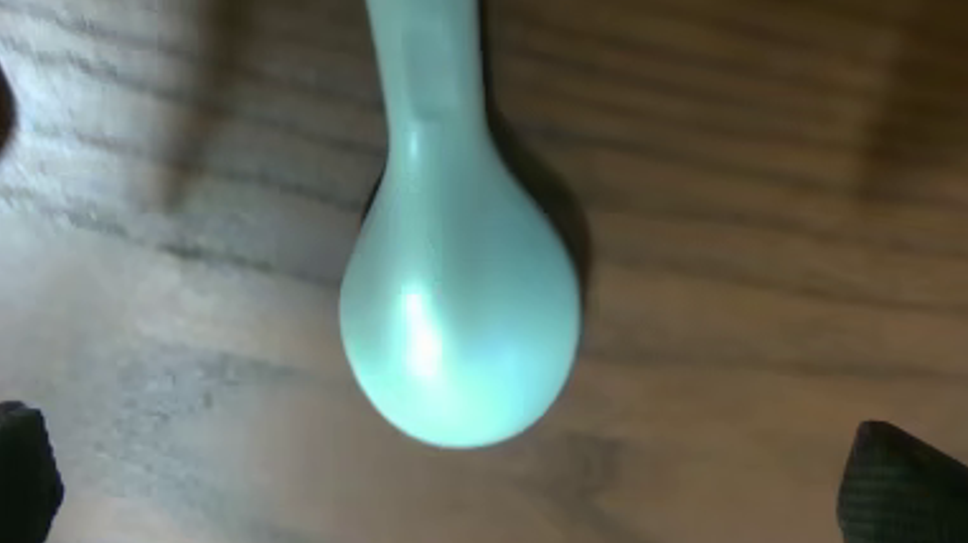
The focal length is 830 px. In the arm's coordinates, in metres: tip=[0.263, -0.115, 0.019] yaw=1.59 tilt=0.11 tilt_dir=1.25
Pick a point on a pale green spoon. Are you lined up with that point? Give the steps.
Pale green spoon: pixel (461, 280)
Going straight down, the gripper lands at: (416, 345)
Offset right in the picture ~ 0.006 m
Offset up in the picture ~ 0.011 m
Picture right, in the arm's axes = (cos(yaw), sin(yaw)) = (cos(1.59), sin(1.59)) = (-0.019, 1.000)
Picture up, in the arm's axes = (-sin(yaw), cos(yaw)) = (-1.000, -0.019)
Move = offset right * picture right + offset up * picture up = 0.006 * (-0.019, 1.000) + 0.011 * (-1.000, -0.019) = (-0.011, 0.006) m
New position = tip + move = (0.263, -0.115) + (-0.011, 0.006) = (0.252, -0.109) m
Length of the move = sqrt((-0.011)**2 + 0.006**2) = 0.013 m
Lined up (within 0.02 m)? 0.013 < 0.02, so yes
